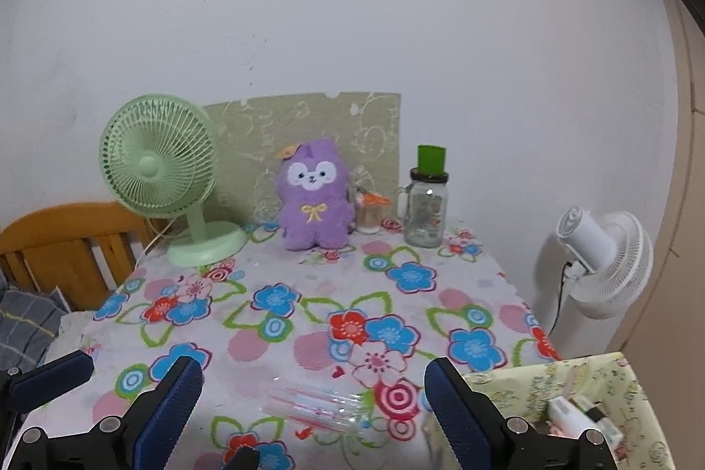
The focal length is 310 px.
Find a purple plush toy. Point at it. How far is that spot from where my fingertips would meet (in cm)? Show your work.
Where the fingertips would meet: at (315, 362), depth ≈ 12.9 cm
Purple plush toy: at (316, 215), depth ≈ 54.0 cm
Ahead = object depth − fingertip depth = 54.0 − 12.9 = 41.1 cm
Right of the fingertips ≈ 0.6 cm
Down from the fingertips ≈ -14.7 cm
Total distance = √(ahead² + right² + down²) = √(41.1² + 0.6² + (-14.7)²) = 43.7 cm
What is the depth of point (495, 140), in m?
0.55
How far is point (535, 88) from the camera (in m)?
0.46
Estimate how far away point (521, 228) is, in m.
0.66
